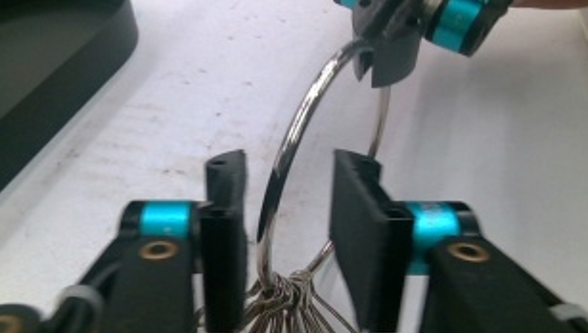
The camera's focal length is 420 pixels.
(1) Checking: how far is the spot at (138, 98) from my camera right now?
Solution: 9.3 inches
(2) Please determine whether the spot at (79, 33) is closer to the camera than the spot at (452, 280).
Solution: no
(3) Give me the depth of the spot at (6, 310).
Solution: 2.1 inches
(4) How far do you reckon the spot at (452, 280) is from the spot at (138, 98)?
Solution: 8.4 inches
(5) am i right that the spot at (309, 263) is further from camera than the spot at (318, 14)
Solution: no
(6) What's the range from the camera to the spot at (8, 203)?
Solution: 7.1 inches
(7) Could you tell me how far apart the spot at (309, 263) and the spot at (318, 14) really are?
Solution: 8.3 inches
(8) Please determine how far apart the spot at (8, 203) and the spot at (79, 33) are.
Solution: 6.2 inches
